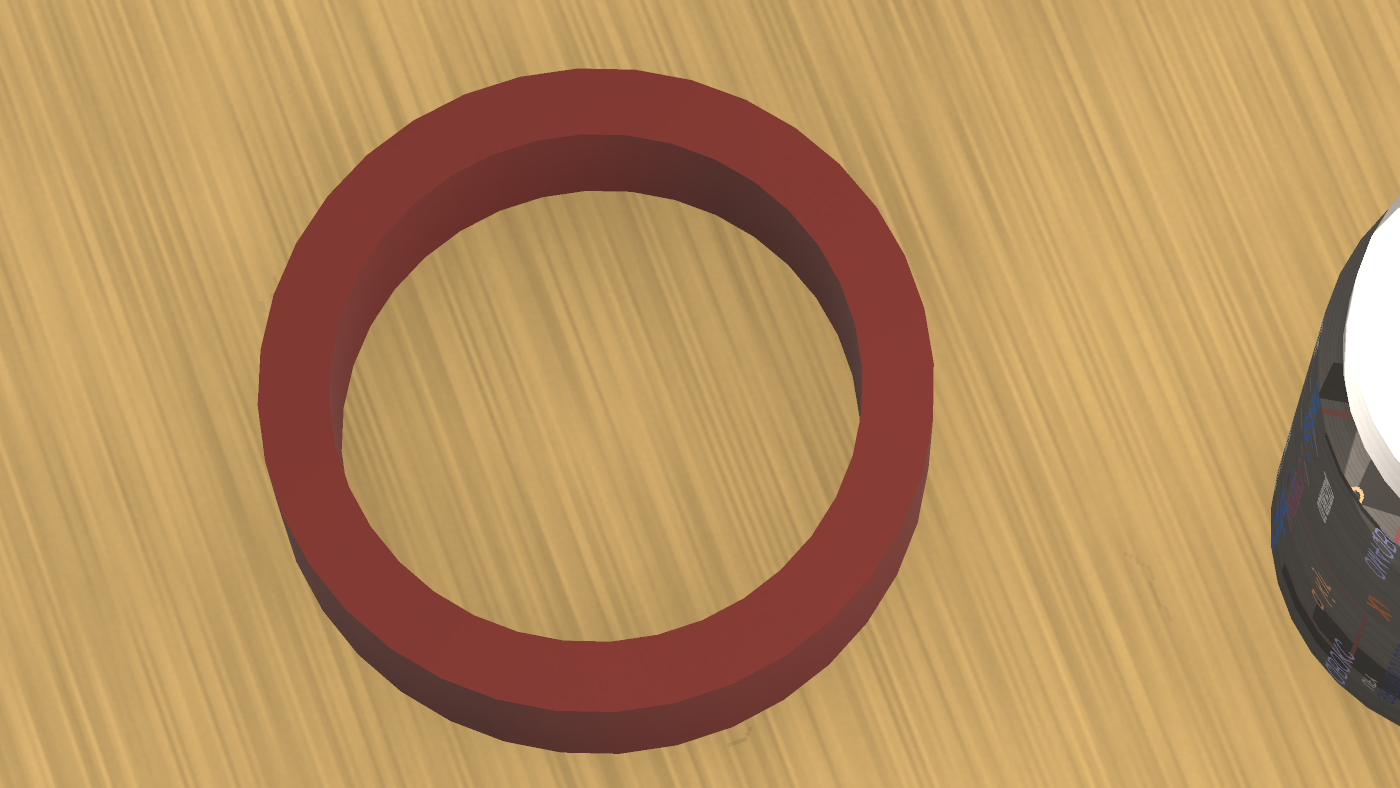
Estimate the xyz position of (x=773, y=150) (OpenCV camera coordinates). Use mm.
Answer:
(11, -35, 800)

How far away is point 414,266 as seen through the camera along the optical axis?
0.82 meters

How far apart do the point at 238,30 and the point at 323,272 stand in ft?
0.18

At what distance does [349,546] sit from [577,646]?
1.40 inches

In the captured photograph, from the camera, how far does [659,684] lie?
0.78 metres

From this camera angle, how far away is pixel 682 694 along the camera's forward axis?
0.78 metres

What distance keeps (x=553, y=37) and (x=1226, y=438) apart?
117 millimetres

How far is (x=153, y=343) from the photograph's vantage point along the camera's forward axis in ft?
2.68

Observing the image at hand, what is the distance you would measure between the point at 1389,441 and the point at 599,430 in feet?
0.48

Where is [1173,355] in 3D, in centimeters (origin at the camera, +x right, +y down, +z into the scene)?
(7.0, -0.6, 81.5)

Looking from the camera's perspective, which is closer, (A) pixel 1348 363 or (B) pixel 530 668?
(A) pixel 1348 363

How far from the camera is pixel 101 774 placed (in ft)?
2.62

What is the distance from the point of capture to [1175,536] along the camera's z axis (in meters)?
0.81

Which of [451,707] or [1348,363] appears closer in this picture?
[1348,363]

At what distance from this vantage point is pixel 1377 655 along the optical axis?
2.522ft

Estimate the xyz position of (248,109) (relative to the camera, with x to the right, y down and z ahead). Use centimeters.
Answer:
(-6.7, -4.3, 82.9)

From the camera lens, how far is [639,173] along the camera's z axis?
2.675 ft

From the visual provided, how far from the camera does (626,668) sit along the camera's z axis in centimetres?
77.7

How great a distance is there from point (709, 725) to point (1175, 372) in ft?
0.29

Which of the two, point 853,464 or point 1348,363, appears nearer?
point 1348,363

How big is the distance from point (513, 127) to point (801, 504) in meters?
0.07
